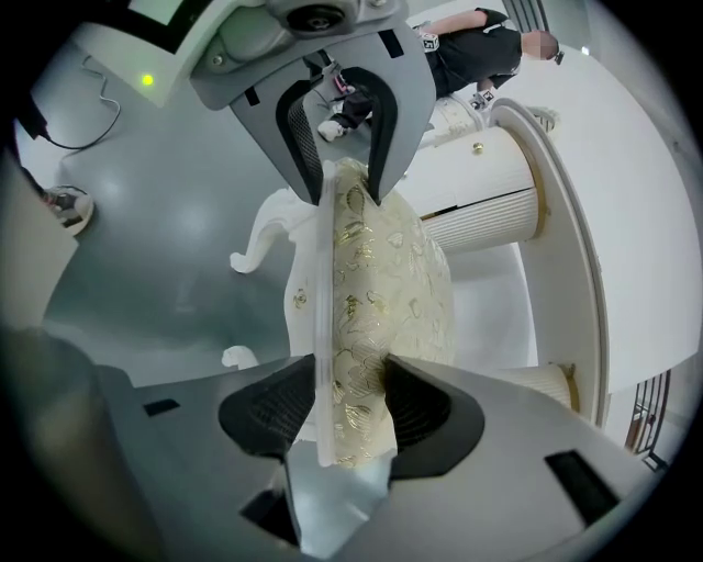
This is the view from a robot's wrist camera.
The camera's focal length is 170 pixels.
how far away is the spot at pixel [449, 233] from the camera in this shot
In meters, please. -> The camera is 0.445 m from the spot at pixel [449, 233].
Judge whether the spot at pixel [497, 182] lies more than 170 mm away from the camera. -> Yes.
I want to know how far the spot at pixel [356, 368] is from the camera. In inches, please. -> That's 3.9 in.
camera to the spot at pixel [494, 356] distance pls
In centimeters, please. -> That's 61.0 cm.
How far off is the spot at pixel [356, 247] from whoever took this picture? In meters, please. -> That's 0.112 m.
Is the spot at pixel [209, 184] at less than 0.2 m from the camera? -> No.
